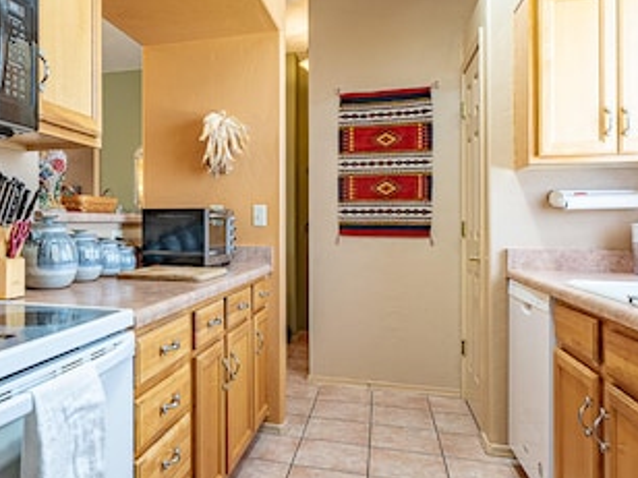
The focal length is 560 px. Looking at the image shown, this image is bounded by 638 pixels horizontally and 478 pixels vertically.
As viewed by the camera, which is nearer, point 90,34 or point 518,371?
point 90,34

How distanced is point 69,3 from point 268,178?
4.96 feet

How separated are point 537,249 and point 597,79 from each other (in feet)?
2.52

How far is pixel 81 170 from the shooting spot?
572 cm

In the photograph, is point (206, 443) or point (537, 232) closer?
point (206, 443)

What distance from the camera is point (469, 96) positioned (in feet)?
11.5

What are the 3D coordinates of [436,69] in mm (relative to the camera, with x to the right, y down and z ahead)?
(690, -1077, 3829)

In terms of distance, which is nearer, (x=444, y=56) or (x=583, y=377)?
(x=583, y=377)

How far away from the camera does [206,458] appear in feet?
6.06

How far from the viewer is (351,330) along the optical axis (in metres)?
3.94

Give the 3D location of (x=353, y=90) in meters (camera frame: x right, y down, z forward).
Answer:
(0.19, -1.00, 3.92)

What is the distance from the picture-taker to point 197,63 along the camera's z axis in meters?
3.00

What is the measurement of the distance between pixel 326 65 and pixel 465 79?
885 mm

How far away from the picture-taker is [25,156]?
1.75 m

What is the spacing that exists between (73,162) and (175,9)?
3759 mm

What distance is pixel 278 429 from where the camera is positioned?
2984 millimetres

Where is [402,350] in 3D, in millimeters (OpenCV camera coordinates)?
(498, 728, 3894)

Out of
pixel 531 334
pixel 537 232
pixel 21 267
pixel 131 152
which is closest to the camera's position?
pixel 21 267

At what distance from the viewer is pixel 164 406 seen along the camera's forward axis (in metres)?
1.46

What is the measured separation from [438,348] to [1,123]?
321cm

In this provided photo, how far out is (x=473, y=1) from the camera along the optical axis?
12.7ft

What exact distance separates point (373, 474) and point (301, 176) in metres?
3.35

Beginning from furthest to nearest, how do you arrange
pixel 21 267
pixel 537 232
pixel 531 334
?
pixel 537 232
pixel 531 334
pixel 21 267
